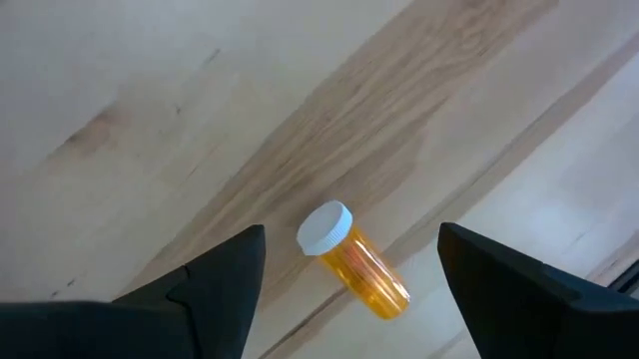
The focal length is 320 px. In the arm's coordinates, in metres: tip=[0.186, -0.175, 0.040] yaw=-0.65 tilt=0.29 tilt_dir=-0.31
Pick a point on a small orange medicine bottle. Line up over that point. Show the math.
Small orange medicine bottle: at (331, 239)
Where the gripper would land: (316, 198)
Gap right in the picture ≈ 0.001 m
Gap up in the picture ≈ -0.012 m
Picture right, in the arm's axes = (cos(yaw), sin(yaw)) = (cos(-0.65), sin(-0.65)) = (0.796, -0.605)
Picture up, in the arm's axes = (-sin(yaw), cos(yaw)) = (0.605, 0.796)
Move = gap right × picture right + gap up × picture up = 0.001 × (0.796, -0.605) + (-0.012) × (0.605, 0.796) = (-0.006, -0.010) m
Target = tip + move = (0.186, -0.175) + (-0.006, -0.010) = (0.180, -0.185) m
Distance to move = √((-0.006)² + (-0.010)²) = 0.012 m
Already lined up (within 0.02 m)? 0.012 < 0.02, so yes
